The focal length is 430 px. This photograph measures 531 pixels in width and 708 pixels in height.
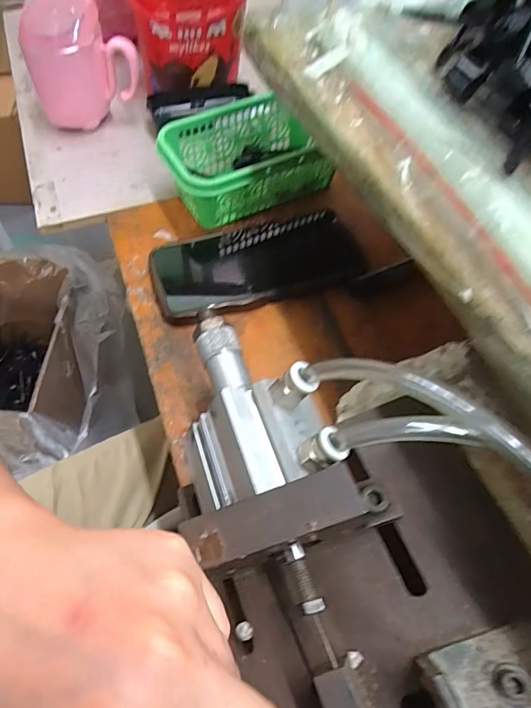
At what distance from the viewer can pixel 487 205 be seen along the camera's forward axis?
190 mm

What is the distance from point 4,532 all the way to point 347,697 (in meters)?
0.143

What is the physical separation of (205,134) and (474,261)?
0.298m

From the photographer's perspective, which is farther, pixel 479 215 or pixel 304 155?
pixel 304 155

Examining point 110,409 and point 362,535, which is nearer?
point 362,535

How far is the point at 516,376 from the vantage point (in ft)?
0.563

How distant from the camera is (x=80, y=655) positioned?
0.106 meters

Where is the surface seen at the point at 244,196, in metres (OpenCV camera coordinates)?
(-0.023, -0.131, 0.375)

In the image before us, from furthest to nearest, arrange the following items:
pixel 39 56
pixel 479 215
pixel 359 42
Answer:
pixel 39 56 → pixel 359 42 → pixel 479 215

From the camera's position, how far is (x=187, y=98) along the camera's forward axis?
47.5 cm

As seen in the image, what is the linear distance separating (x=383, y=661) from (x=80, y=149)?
1.626 feet

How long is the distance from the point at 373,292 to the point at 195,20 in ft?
1.024

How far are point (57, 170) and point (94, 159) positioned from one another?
0.040m

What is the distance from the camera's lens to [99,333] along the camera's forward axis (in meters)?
0.602

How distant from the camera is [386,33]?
0.913ft

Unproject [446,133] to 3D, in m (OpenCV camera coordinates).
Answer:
(0.076, -0.097, 0.214)

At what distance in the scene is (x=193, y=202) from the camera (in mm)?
396

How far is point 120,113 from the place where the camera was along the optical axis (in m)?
0.476

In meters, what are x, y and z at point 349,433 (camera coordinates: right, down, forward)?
(0.030, 0.032, 0.177)

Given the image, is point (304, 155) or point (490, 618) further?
point (304, 155)

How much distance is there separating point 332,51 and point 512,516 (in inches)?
10.57

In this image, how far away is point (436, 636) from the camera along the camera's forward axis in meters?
0.197

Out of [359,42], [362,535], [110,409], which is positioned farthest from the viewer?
[110,409]
